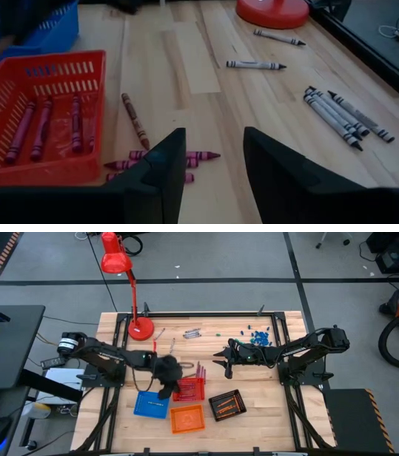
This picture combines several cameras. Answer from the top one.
Input: What lateral offset separates the brown crayon at <134, 119> from the gripper's fingertips? A rough figure will do. Answer in a sentence.
Output: The off-center distance of the brown crayon at <134, 119> from the gripper centerline is 79 mm to the left.
Input: Determine the axial distance between the fingertips and the brown crayon at <134, 119>. A rough figure will do. Answer in a sentence.
Output: Along where the gripper points, the separation between its tips and the brown crayon at <134, 119> is 158 mm.
